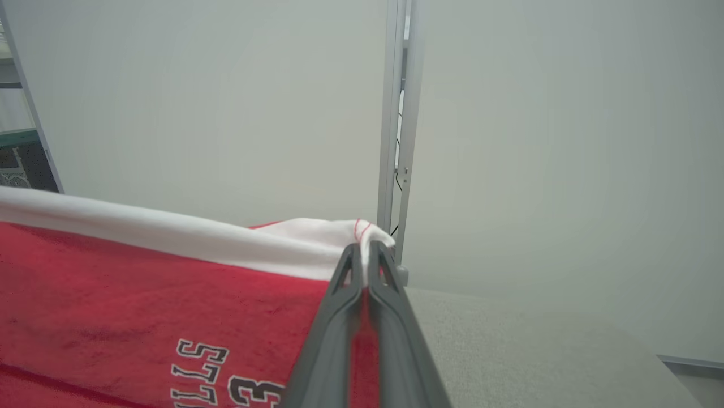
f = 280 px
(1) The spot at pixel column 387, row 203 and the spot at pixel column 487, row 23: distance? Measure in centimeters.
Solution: 40.3 centimeters
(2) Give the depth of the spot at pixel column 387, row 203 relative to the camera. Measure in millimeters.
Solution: 680 millimeters
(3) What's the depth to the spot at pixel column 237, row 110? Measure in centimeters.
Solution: 65.2 centimeters
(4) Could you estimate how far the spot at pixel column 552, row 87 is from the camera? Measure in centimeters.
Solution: 51.9 centimeters
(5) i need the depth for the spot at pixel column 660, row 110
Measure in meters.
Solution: 0.488 meters
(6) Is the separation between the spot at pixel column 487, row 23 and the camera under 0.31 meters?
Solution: No
